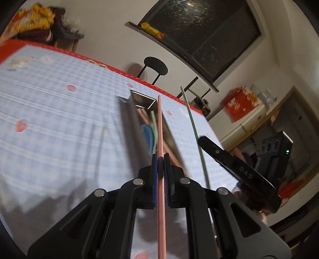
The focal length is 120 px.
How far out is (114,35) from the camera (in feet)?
2.693

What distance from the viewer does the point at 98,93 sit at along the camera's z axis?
0.959 ft

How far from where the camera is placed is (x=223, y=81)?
1626 mm

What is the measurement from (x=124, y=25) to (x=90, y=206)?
1225 mm

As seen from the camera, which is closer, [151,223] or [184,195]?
[184,195]

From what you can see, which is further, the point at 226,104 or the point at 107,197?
the point at 226,104

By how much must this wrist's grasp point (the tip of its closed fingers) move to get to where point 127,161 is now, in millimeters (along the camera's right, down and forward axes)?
(-63, 30, 97)

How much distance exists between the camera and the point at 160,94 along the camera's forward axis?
55.7 cm

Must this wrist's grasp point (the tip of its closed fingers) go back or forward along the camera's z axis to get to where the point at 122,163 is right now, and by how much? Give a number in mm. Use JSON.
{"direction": "forward", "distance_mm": 86}

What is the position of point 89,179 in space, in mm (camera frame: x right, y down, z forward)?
(-109, 80, 157)

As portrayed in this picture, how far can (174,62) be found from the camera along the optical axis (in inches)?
48.15

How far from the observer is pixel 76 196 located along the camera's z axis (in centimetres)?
12.6

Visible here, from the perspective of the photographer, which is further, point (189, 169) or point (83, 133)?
point (189, 169)

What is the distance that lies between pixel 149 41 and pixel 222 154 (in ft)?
3.943

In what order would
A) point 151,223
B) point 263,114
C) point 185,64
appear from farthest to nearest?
point 263,114 > point 185,64 > point 151,223

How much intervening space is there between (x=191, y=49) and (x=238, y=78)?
97.5 centimetres

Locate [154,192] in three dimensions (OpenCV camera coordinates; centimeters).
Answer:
(-0.4, 4.3, 7.4)

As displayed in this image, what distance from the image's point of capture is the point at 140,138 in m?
0.247

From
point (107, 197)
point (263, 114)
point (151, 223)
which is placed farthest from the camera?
point (263, 114)

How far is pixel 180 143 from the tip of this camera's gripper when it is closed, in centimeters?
26.9

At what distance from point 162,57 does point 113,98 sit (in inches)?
41.95

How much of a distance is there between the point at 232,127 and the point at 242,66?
3.248 feet

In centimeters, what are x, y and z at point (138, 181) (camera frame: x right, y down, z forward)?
(-1.5, 3.7, 8.0)

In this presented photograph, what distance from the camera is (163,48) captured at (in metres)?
1.058

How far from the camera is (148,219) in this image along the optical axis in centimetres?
16.8

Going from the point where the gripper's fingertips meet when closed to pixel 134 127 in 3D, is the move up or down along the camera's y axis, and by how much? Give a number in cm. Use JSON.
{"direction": "up", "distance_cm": 3.7}

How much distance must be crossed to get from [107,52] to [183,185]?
124.7 cm
